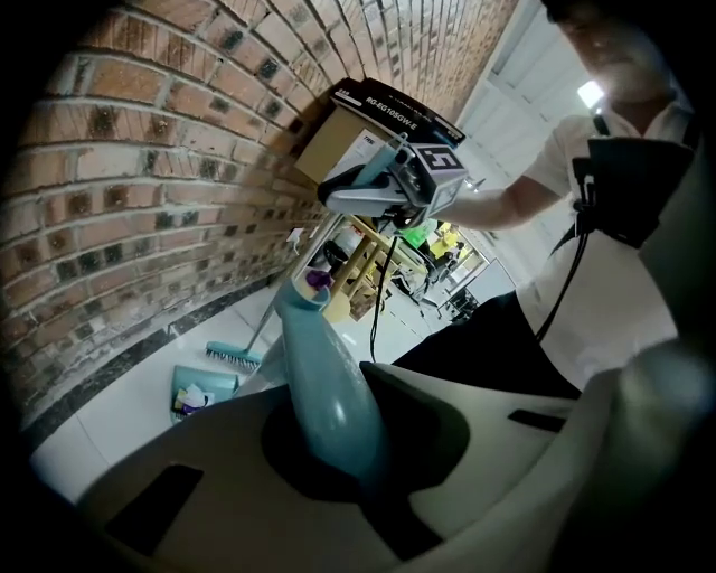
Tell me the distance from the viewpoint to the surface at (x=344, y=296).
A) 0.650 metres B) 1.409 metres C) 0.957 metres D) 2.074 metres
C
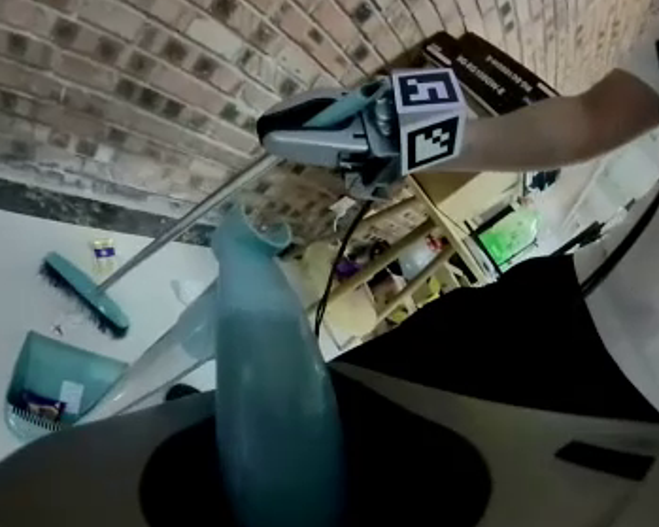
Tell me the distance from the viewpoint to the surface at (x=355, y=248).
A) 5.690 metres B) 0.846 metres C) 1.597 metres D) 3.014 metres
C
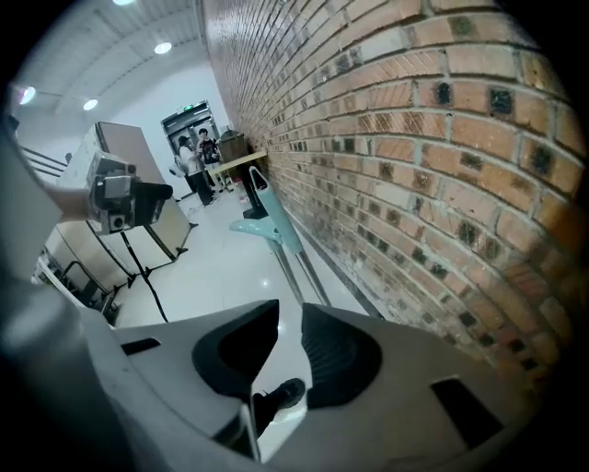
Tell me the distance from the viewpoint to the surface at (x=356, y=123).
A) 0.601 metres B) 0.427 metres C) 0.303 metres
C
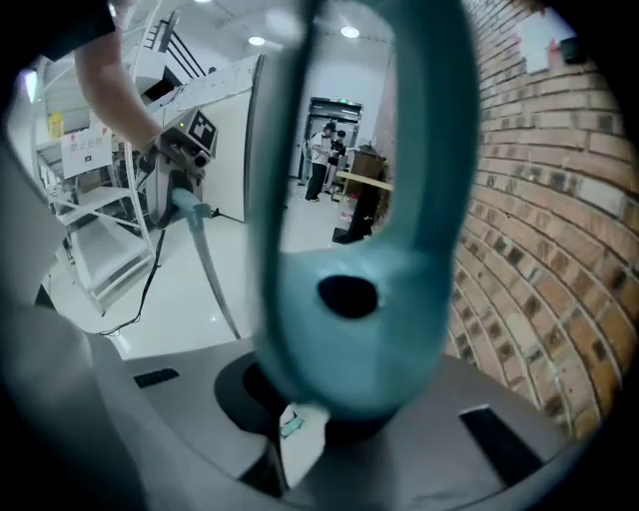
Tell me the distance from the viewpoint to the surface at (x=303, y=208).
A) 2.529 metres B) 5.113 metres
A
